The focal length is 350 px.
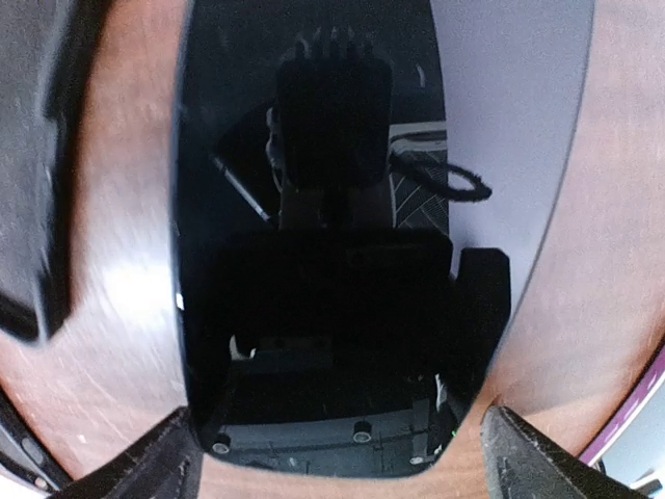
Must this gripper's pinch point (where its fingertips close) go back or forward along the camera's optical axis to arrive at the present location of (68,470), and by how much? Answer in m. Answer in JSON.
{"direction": "forward", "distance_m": 0.035}

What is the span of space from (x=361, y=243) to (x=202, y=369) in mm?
53

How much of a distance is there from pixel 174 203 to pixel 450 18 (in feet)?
0.21

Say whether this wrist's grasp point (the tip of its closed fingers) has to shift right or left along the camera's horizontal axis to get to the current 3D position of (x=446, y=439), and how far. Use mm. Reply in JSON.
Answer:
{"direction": "right", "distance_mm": 33}

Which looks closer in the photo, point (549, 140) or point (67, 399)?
point (549, 140)

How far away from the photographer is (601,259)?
0.235ft

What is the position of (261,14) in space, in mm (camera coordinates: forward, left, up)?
(51, 13, 41)

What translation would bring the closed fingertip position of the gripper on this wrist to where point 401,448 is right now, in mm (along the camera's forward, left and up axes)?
(2, -18, -7)

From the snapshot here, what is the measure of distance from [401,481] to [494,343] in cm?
7.0

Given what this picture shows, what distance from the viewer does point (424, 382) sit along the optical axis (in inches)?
3.32

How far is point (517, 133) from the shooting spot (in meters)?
0.06

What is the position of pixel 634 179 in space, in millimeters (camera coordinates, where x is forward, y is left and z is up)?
(63, -71, 16)

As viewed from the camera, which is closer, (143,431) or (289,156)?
(289,156)

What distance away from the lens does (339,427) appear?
3.54 inches

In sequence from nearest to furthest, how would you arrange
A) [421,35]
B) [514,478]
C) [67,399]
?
[421,35], [514,478], [67,399]

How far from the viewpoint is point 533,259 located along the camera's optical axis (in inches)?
2.82

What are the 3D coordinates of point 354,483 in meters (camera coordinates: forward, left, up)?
(0.110, -0.006, -0.087)

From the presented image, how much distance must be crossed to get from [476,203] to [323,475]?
9.4cm

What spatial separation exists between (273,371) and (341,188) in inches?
1.91

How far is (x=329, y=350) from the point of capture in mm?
81

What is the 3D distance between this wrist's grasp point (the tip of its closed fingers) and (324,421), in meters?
0.009

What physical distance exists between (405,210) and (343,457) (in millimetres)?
77

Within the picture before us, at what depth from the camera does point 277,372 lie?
3.28 inches

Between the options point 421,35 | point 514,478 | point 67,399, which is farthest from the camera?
point 67,399

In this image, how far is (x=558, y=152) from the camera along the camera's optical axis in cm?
6.1

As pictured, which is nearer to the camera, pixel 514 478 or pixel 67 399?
pixel 514 478

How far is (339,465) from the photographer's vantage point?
0.314 ft
